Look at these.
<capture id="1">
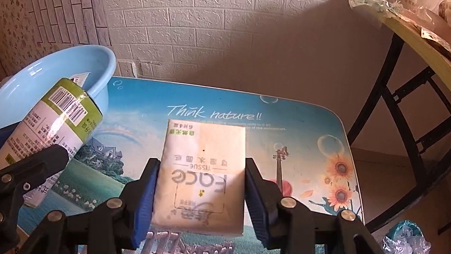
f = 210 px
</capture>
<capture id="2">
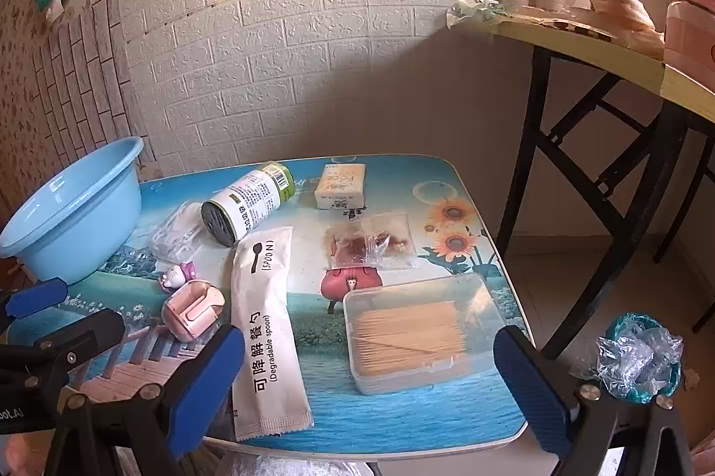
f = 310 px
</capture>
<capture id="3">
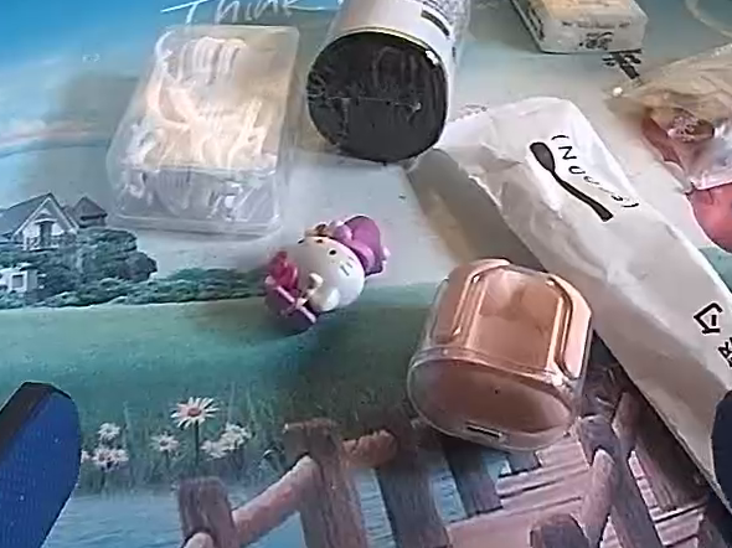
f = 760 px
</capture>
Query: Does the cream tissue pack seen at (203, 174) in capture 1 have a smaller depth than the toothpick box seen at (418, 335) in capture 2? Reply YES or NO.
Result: YES.
